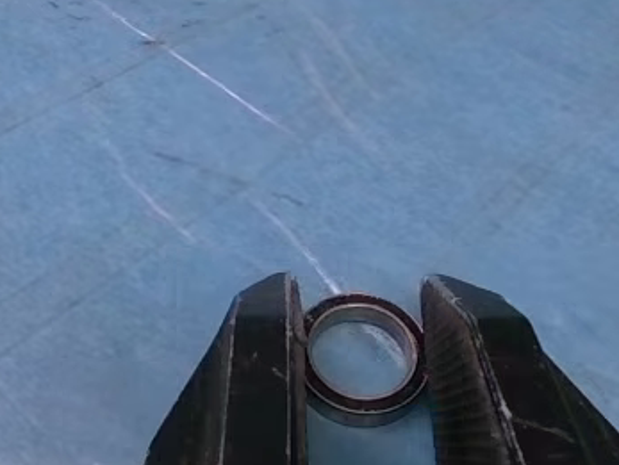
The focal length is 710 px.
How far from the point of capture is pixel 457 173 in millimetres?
138

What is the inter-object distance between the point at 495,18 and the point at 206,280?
0.365 feet

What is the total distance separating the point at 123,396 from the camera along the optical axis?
9.7 centimetres

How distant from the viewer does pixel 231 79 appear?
14.8 cm

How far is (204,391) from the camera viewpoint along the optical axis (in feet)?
0.248

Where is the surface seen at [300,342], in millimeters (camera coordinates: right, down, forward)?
(-1, 13, 85)

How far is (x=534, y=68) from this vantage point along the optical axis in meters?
0.167

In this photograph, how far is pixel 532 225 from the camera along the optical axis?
5.19 inches

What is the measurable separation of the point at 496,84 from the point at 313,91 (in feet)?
0.141

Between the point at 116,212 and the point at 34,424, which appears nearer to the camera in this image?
the point at 34,424

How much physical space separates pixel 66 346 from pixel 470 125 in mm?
93

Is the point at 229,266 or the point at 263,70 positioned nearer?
the point at 229,266

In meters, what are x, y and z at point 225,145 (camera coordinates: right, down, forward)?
(-0.016, -0.017, 0.134)

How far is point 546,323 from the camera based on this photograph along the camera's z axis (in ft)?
0.379

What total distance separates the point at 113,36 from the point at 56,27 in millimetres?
13

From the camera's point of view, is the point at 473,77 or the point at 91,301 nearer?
the point at 91,301

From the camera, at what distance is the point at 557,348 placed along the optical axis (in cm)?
11.2
